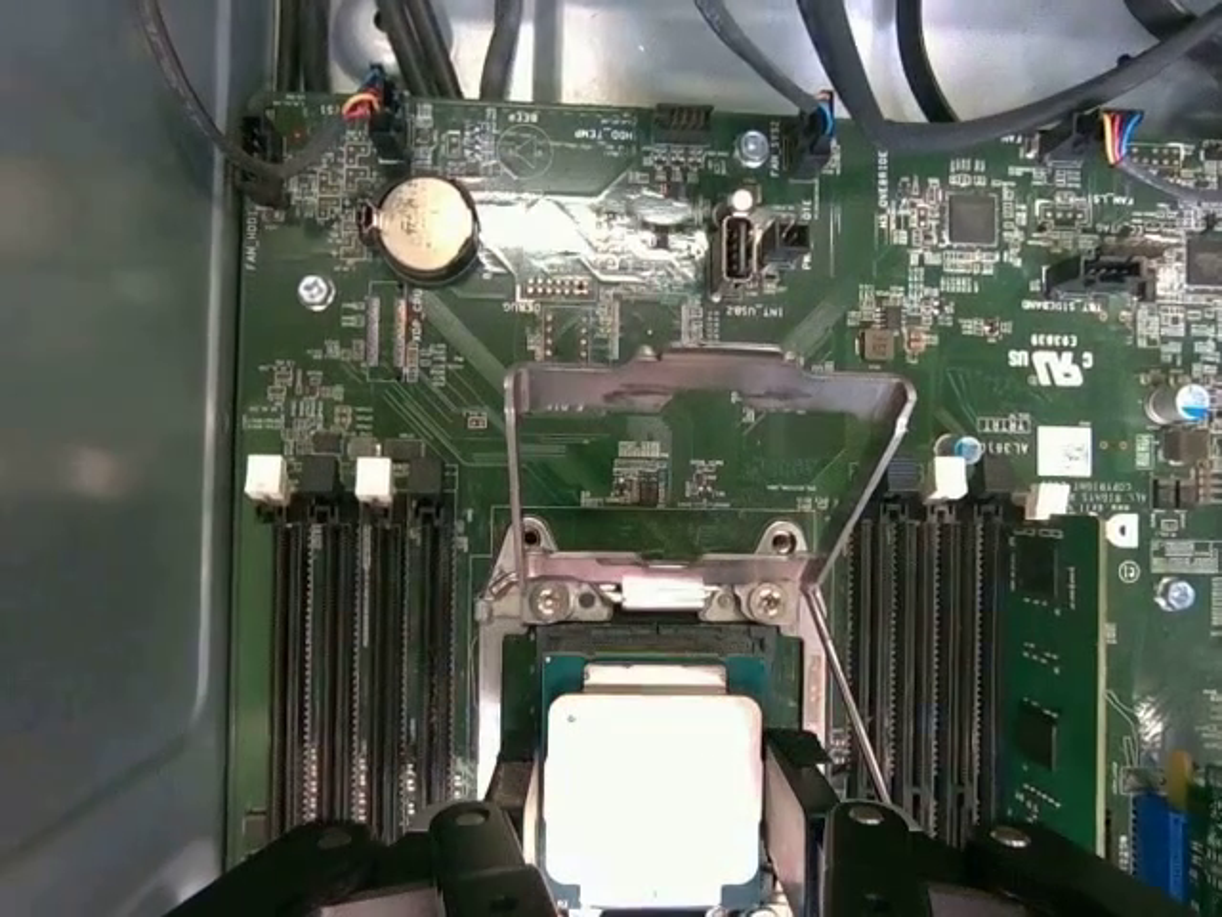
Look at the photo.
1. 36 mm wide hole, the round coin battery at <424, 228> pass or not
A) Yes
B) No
A) Yes
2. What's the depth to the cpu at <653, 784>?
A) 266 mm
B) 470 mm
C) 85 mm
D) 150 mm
D) 150 mm
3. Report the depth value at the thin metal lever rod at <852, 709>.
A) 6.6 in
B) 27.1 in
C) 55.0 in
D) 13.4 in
A) 6.6 in
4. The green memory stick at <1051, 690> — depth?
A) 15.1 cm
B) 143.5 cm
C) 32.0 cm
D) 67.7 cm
A) 15.1 cm
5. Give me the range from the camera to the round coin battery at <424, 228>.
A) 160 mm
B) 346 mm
A) 160 mm
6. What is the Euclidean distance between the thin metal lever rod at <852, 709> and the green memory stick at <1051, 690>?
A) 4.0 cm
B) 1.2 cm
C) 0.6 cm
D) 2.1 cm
A) 4.0 cm
